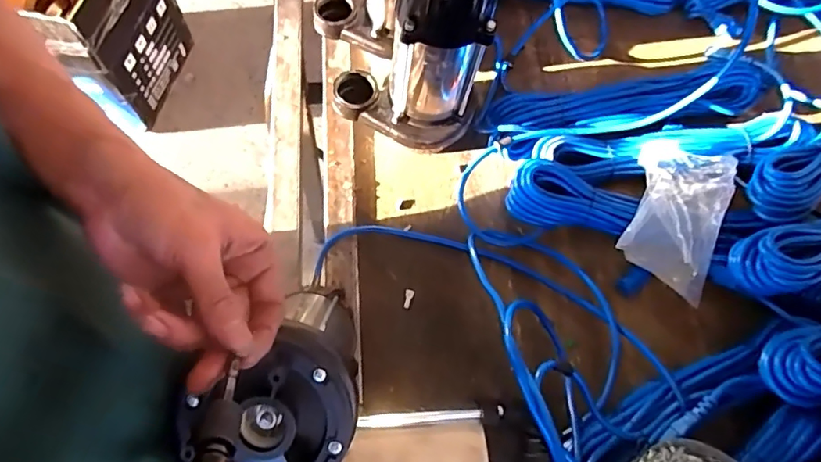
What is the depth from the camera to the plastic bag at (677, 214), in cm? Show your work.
Opposite edges: (731, 155), (693, 307)
Actual span across the line of sight ≈ 17.5 cm
Apparent span = √((731 - 693)² + (307 - 155)²) = 157 px
Focal length ≈ 530 px
Depth = focal length · actual span / apparent span = 530 · 17.5 / 157 = 59.1 cm
